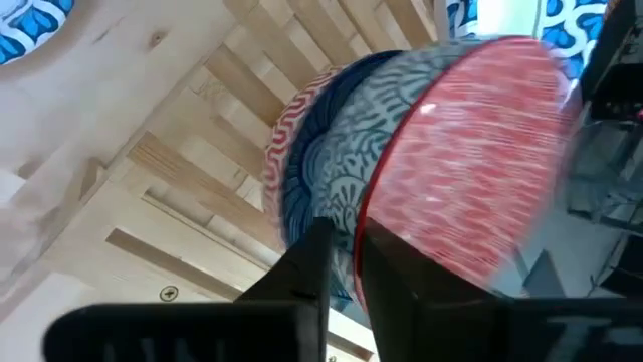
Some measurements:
Q1. Determine the vertical component, in the gripper camera image, of the wide blue-patterned bowl @ (32, 18)'s offset from the gripper's pointing line. (in m) Format: JSON Positive means down.
A1. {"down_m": -0.079}

Q2. Relative to where the hand is now, is the wide blue-patterned bowl @ (32, 18) left or right? Format: JSON
A2. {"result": "left"}

Q3. What's the approach distance from the fingertips to the wide blue-patterned bowl @ (32, 18)? (in m) Format: JSON
A3. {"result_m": 0.136}

